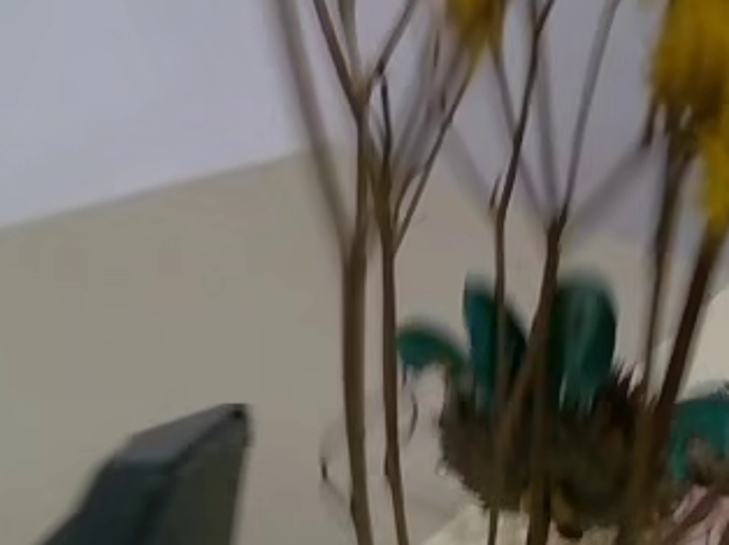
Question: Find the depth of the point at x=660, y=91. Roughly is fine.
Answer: 9 cm, roughly.

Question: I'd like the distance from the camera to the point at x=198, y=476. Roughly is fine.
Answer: Close to 8 cm.

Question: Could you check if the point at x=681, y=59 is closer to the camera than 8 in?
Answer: yes

